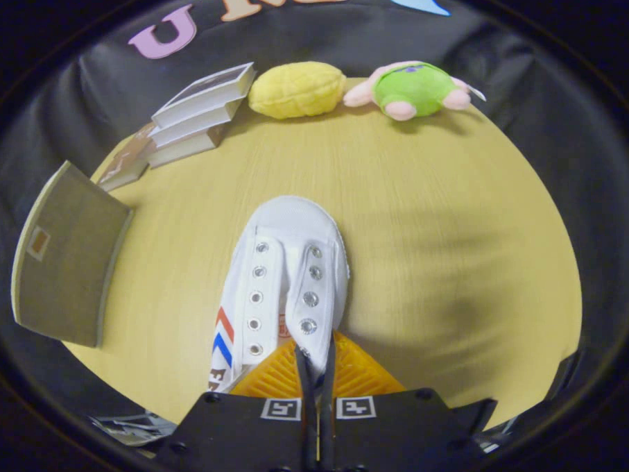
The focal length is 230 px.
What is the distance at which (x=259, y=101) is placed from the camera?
0.294m

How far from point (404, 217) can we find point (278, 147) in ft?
0.698

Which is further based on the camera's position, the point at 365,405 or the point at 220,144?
the point at 220,144

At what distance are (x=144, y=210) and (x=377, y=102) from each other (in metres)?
0.418

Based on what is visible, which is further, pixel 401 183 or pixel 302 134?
pixel 302 134

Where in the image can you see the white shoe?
(286,282)

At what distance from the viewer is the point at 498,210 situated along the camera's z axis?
0.209 metres

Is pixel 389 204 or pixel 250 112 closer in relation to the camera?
pixel 389 204

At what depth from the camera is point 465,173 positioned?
24.0 centimetres

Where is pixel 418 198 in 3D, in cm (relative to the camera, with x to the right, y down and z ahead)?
(11.5, -5.0, 23.2)

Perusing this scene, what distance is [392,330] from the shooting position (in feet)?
0.566

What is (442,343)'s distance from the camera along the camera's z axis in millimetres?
157

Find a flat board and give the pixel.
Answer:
[66, 262]

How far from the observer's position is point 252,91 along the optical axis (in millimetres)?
289

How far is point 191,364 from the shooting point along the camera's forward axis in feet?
0.589

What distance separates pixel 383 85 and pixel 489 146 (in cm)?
20.3

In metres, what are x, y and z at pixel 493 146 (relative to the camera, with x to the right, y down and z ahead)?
(0.292, -0.178, 0.260)

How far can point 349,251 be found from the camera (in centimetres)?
21.5

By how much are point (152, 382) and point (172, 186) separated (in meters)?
0.337
